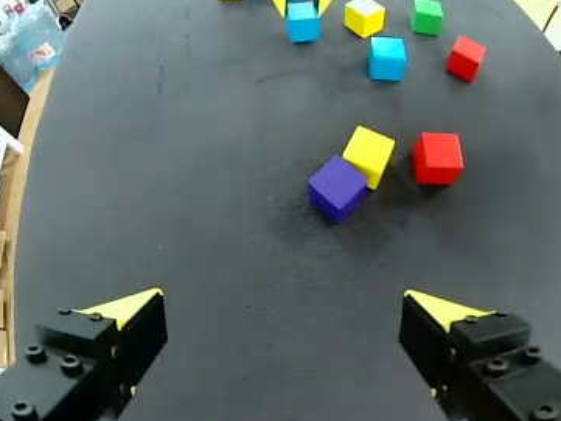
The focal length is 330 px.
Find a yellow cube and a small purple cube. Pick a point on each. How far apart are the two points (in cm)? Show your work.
Yellow cube: pixel (369, 149), depth ≈ 22.6 cm
Small purple cube: pixel (337, 185), depth ≈ 21.8 cm
Gap in the image plane ≈ 3.5 cm
Depth gap = 22.6 − 21.8 = 0.8 cm
Total distance = √(gap in the image plane² + depth gap²) = √(3.5² + 0.8²) = 3.6 cm
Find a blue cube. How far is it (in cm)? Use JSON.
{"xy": [386, 61], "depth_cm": 26.9}
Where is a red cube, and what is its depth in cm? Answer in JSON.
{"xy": [439, 157], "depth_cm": 21.8}
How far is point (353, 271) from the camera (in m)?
0.22
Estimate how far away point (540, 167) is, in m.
0.23
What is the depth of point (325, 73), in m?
0.30
